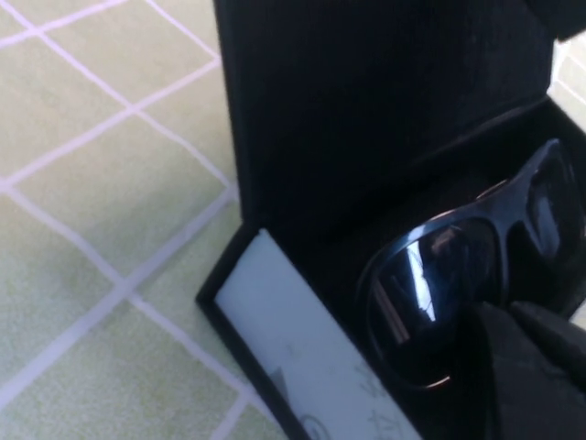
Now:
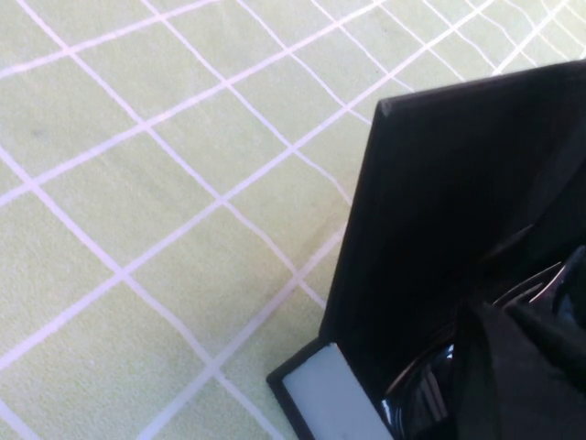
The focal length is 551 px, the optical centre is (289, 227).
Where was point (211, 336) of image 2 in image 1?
[122, 253]
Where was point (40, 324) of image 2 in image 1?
out of view
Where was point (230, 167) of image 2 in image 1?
[144, 75]
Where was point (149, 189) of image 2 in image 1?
[40, 95]
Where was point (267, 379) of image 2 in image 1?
[197, 300]
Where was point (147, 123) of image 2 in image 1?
[40, 28]
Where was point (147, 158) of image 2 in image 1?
[38, 63]
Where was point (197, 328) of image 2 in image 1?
[102, 244]
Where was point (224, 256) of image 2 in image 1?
[138, 166]
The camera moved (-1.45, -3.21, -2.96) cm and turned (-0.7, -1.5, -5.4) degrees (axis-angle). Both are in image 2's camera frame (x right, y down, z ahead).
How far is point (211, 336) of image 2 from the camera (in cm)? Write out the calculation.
Match in image 1: (122, 253)
Lens distortion: small
With the camera's turn undone = (122, 253) rotated by (0.7, 1.5, 5.4) degrees = (136, 231)
Disparity in y = 231 - 336 = -105 px
Pixels from centre = 231 - 227 = 4 px
Depth = (focal length × move down - pixels from centre × move ahead) / disparity = (551 × (-3.21) - 4 × (-2.96)) / (-105) = (-1768.71 - (-11.84)) / (-105) = -1756.87 / (-105) = 16.7 cm
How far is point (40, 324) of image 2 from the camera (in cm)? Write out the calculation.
Match in image 1: out of view, so can't triangulate
Depth by eye ≈ 14.9 cm
